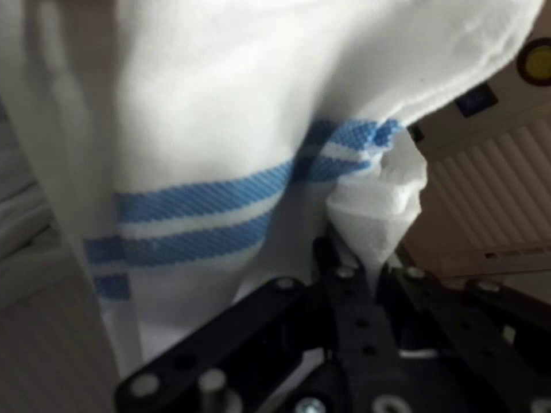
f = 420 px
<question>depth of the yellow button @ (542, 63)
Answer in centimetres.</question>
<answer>Around 19.6 centimetres.</answer>
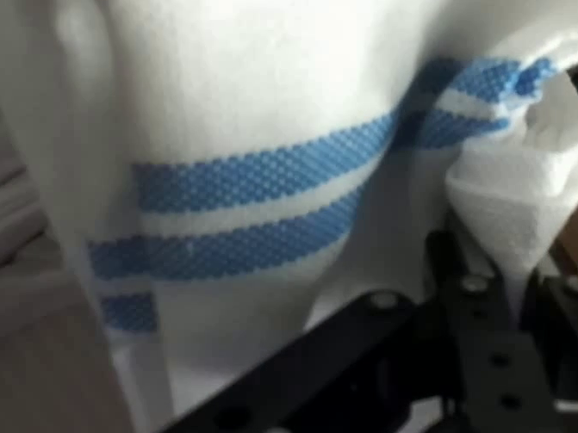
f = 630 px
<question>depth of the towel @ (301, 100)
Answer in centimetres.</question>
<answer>Around 11.4 centimetres.</answer>
